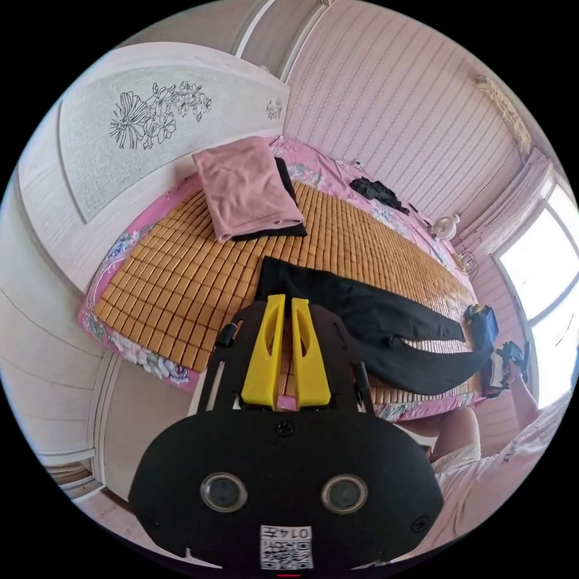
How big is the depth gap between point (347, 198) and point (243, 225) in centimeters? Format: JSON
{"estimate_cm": 54}

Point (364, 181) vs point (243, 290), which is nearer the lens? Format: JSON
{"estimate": "point (243, 290)"}

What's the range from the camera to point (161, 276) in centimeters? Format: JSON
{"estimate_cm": 39}

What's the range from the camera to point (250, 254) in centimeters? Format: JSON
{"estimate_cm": 53}

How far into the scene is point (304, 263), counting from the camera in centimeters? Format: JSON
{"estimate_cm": 59}

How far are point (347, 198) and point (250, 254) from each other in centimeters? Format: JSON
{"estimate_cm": 92}

